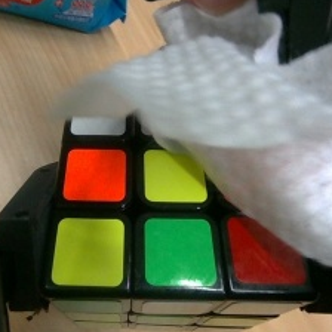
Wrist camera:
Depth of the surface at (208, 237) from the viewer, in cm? 8.0 cm
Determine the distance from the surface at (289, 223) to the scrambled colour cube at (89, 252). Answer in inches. 1.8 in
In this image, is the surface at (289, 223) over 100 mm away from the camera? no
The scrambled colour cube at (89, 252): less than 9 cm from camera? yes
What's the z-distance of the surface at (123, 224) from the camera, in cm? 8.0 cm
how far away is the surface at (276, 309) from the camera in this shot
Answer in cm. 8.0 cm
